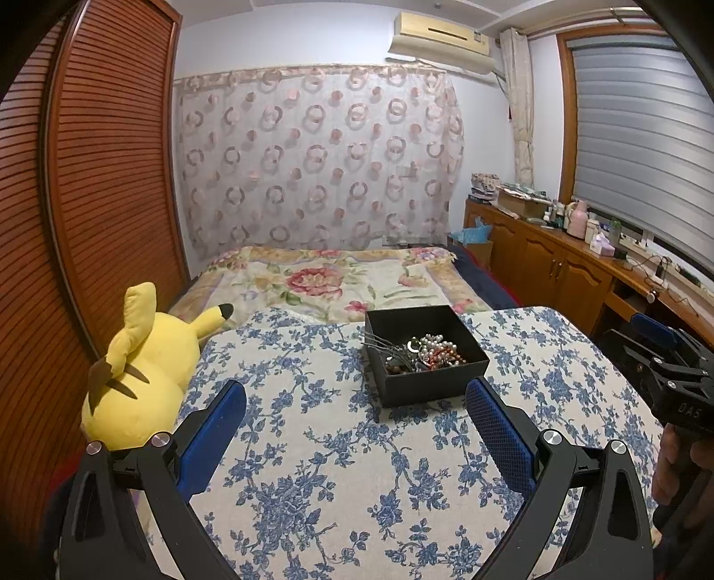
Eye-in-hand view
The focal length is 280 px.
which one closer to camera, pixel (451, 122) or the black open box at (428, 383)? Reply in plain English.
Between the black open box at (428, 383) and pixel (451, 122), the nearer to the camera turns out to be the black open box at (428, 383).
Next, the distance between the black open box at (428, 383) and the floral quilt at (330, 280). In m, please. Reply in plain English.
A straight line from the black open box at (428, 383) to the floral quilt at (330, 280) would be 0.99 m long.
Range to the floral quilt at (330, 280), in m? Reply in plain English.
The distance from the camera to the floral quilt at (330, 280) is 1.24 m.
Is the blue floral cloth at (312, 446) less than 0.4 m away from where the picture was taken? True or false?
true
Am I right that the yellow plush toy at (137, 370) is closer to the camera than pixel (389, 136), or not? True or false?
true
From the camera's viewpoint, is pixel (160, 411) closer in than pixel (497, 156)? True or false?
true
